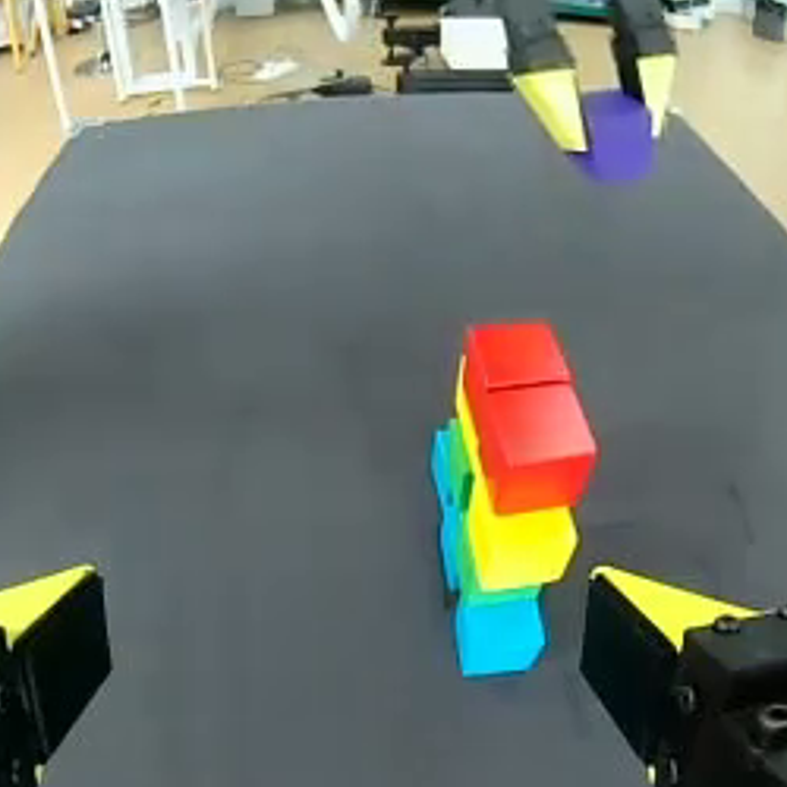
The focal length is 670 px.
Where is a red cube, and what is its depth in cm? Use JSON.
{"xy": [533, 432], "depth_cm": 20.3}
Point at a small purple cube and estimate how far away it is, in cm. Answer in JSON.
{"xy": [618, 118], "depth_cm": 25.8}
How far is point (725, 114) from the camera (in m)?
2.615
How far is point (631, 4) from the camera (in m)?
0.250
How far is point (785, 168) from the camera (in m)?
2.257
